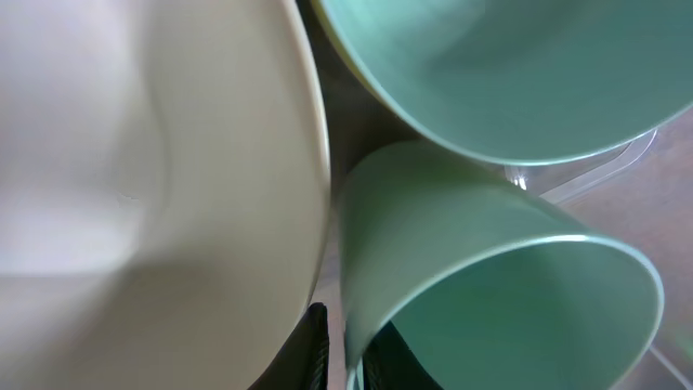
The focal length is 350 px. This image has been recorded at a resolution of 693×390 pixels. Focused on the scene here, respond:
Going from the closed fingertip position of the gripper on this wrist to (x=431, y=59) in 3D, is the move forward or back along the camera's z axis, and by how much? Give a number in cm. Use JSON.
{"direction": "forward", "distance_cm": 1.8}

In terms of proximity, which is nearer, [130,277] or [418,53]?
[418,53]

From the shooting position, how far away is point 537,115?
3.84 inches

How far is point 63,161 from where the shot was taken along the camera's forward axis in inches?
4.34

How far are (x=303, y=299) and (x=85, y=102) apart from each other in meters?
0.089

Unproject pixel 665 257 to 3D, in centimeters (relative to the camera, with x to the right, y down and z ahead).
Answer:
(20.0, 3.9, 21.9)

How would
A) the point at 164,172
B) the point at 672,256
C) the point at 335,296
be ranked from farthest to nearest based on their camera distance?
the point at 672,256 > the point at 335,296 > the point at 164,172

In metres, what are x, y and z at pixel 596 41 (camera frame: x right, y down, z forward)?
(0.073, -0.045, 0.103)

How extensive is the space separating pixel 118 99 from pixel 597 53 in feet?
0.469

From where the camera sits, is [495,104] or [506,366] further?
[506,366]

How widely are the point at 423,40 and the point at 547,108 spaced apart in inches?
1.68

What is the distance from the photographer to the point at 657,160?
18.3 cm

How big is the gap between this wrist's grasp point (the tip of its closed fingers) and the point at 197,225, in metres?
0.066

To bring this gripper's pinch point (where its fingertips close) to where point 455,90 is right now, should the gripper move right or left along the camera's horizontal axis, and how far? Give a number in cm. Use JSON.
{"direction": "right", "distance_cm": 3.4}

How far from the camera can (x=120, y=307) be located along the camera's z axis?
131 mm

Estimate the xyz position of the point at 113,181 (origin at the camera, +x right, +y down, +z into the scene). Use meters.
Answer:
(-0.079, -0.005, 0.117)

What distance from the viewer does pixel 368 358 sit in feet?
0.221

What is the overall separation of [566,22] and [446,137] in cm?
6.4

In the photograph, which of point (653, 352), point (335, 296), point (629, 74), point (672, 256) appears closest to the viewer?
point (629, 74)

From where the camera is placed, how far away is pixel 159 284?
0.133 metres

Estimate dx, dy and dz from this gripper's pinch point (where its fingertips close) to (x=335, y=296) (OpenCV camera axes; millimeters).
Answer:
(-6, 18, 86)

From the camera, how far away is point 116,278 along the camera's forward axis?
13.1 centimetres

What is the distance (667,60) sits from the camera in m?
0.089

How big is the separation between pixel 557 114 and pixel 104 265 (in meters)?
0.159

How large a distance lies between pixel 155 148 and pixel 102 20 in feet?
0.126

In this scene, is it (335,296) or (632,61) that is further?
(335,296)

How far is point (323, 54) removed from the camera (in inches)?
5.02
